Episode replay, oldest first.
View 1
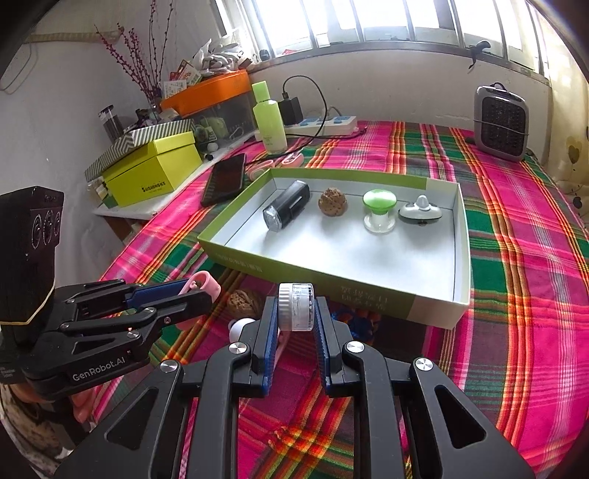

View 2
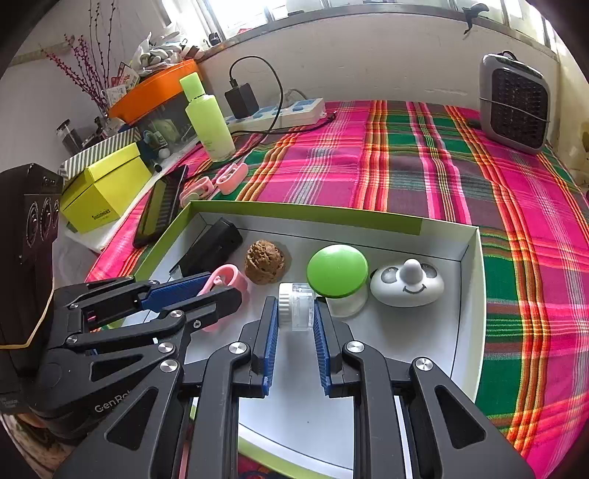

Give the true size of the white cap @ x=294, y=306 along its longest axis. 2.6 cm
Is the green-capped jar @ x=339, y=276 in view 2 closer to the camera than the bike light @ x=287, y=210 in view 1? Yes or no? yes
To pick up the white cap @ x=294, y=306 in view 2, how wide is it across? 1.8 cm
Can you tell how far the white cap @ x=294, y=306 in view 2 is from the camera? 11.3 cm
